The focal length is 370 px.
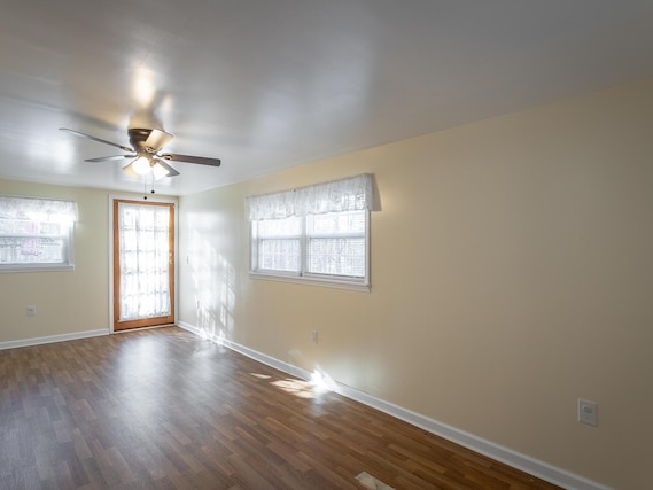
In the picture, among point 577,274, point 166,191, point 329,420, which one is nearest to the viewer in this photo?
point 577,274

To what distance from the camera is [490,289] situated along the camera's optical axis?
2.54m

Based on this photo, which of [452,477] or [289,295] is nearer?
[452,477]

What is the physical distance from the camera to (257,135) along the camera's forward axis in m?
2.97

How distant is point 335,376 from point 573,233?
2.41m

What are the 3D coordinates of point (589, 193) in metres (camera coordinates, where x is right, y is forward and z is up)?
(1.52, 2.15, 0.30)

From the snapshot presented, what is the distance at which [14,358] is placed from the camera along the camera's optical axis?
451cm

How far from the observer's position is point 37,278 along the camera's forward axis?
5.16m

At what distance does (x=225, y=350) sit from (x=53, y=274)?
2770mm

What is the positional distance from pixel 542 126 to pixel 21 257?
6262mm

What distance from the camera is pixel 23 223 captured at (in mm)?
5041

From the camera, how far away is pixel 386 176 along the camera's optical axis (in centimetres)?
318

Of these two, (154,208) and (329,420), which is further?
(154,208)

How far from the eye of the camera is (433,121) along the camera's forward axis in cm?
259

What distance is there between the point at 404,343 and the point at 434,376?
0.34 metres

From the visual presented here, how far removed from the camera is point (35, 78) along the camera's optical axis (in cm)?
194

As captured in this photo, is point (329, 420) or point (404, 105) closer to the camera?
point (404, 105)

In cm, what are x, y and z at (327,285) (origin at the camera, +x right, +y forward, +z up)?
(1, 373, -41)

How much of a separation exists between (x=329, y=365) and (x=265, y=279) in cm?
137

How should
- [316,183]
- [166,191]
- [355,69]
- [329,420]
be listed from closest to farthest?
[355,69]
[329,420]
[316,183]
[166,191]

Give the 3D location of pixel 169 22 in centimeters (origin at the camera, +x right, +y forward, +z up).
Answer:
(-62, 145, 88)

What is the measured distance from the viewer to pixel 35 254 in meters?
5.16

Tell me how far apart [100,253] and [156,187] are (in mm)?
1366
